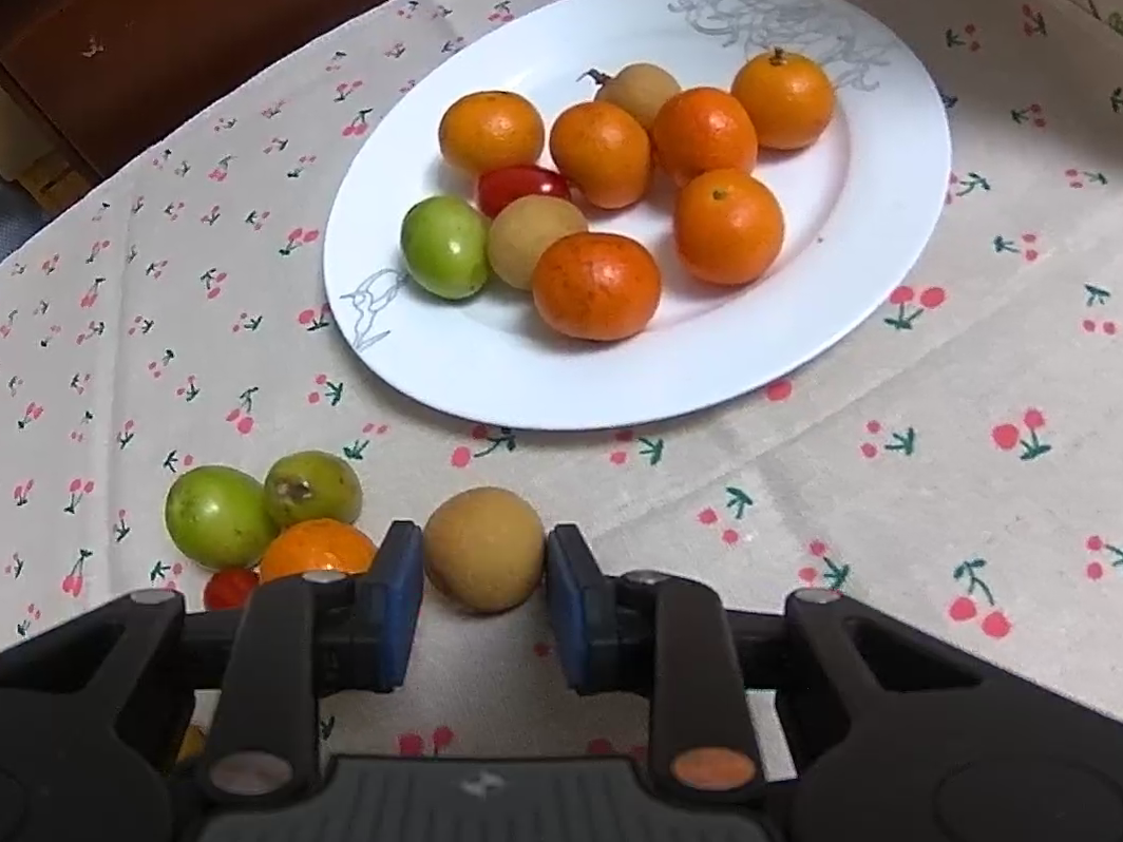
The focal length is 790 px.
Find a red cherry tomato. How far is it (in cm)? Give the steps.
Position in the image: (499, 188)
Edge pixels: (477, 197), (563, 176)
Apparent span = √((563 - 477)² + (197 - 176)²) = 89 px
Real span ≈ 2.7 cm
Depth = focal length × real span / apparent span = 790 × 2.7 / 89 = 24.0 cm
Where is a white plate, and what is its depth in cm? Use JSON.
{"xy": [862, 197], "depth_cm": 19.2}
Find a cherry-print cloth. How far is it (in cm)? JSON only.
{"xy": [1068, 455], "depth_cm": 13.6}
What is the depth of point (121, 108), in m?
0.437
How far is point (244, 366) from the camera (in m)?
0.268
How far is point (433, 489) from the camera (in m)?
0.204
